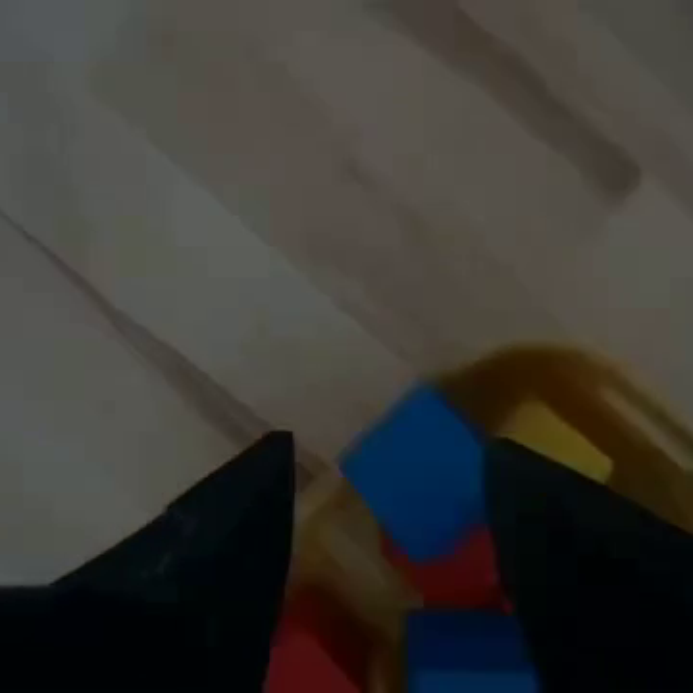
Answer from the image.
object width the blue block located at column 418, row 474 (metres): 0.03
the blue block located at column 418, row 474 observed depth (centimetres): 15
